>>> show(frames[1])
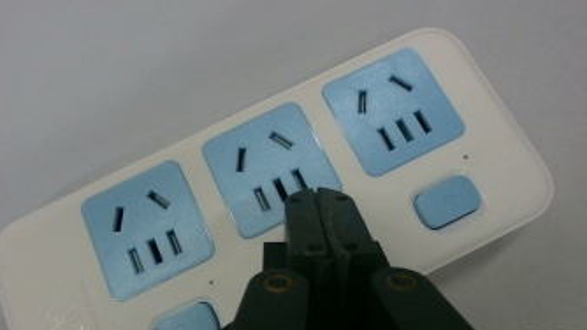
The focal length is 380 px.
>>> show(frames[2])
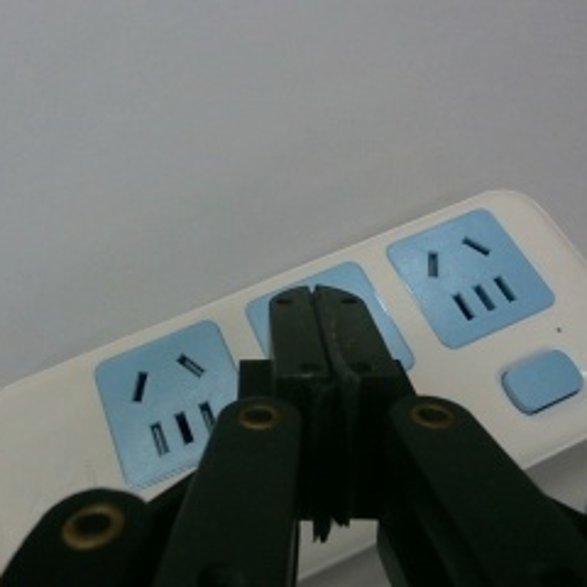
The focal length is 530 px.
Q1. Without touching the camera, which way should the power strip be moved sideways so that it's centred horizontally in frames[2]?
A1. left

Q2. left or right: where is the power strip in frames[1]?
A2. left

